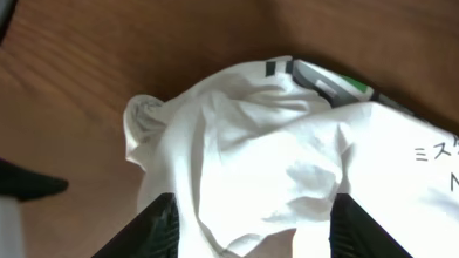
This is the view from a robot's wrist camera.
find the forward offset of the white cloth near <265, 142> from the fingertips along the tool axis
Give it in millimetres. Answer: 157mm
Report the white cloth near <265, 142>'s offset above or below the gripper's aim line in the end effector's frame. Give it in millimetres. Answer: down 79mm
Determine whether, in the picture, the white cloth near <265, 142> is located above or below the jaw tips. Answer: above
